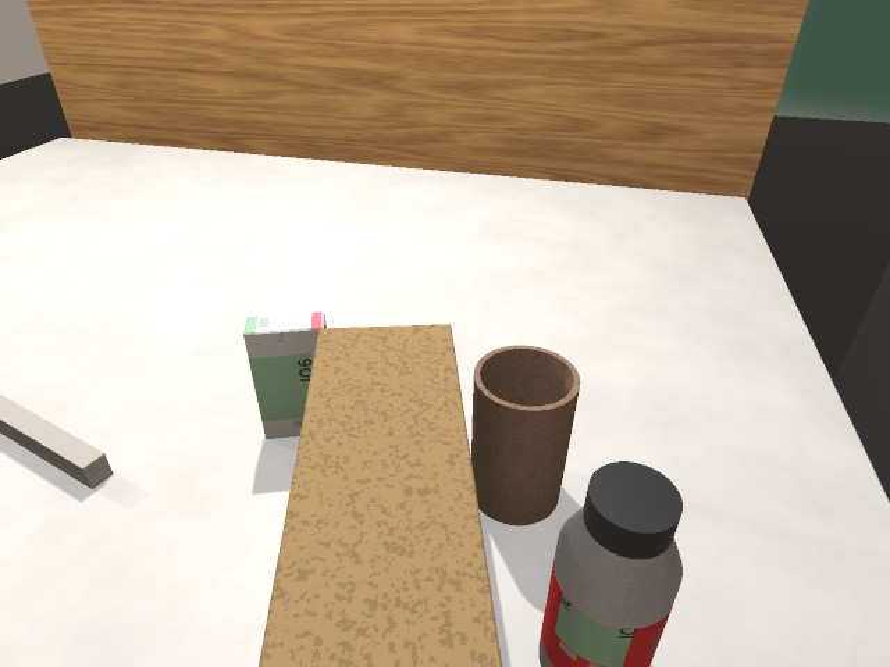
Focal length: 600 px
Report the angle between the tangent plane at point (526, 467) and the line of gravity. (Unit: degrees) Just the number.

1

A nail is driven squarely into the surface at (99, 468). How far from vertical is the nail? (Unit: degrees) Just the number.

90

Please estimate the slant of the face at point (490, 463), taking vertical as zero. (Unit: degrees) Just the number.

1

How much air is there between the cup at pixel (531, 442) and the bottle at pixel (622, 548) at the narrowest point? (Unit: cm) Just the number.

4.8

